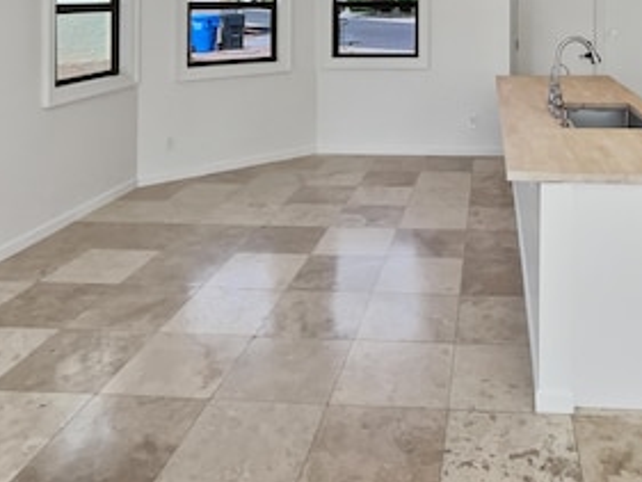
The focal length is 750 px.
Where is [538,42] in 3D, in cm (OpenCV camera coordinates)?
(219, -201, 717)

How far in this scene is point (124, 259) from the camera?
4786 mm

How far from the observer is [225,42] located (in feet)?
22.4

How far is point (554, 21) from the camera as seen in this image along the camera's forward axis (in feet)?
23.2

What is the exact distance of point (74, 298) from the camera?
423 centimetres

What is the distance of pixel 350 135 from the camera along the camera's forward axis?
24.5 feet

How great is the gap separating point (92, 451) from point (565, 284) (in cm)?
173

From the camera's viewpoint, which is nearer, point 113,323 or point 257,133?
point 113,323

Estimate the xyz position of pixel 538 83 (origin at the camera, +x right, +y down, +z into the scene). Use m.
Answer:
(1.63, -1.18, 5.38)

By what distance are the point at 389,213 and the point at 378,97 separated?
87.2 inches

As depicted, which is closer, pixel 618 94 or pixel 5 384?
pixel 5 384

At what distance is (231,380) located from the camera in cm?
324

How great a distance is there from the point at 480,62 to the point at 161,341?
4.48m

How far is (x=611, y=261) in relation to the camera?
267 centimetres

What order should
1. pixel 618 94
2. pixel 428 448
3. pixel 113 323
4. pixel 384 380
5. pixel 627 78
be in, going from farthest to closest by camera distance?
pixel 627 78 → pixel 618 94 → pixel 113 323 → pixel 384 380 → pixel 428 448

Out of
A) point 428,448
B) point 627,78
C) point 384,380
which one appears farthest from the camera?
point 627,78

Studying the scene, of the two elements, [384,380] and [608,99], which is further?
[608,99]

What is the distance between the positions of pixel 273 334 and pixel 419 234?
5.37 feet

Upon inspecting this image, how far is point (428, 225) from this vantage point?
5.14 m

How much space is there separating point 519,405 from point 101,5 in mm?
4490

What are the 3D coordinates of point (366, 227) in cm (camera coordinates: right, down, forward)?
(32, -11, 515)

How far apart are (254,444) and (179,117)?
4.31 metres

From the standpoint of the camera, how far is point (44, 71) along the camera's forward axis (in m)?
5.03
